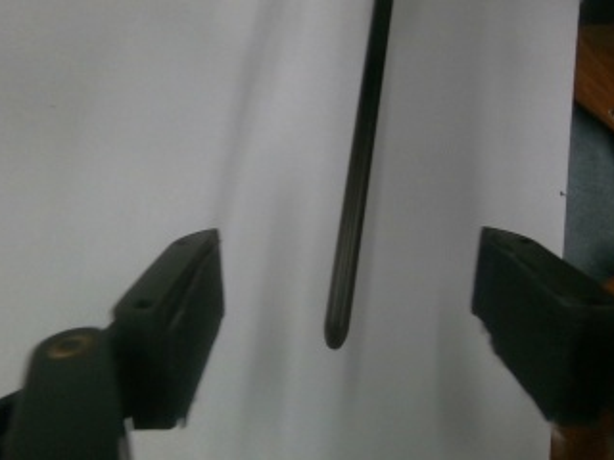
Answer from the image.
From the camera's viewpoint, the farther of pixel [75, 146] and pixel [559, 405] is pixel [75, 146].
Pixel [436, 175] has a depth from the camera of 7.1 inches.
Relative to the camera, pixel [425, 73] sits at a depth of 7.4 inches.
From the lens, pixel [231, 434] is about 6.0 inches away.
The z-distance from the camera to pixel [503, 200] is 7.1 inches.
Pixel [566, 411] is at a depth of 2.8 inches.
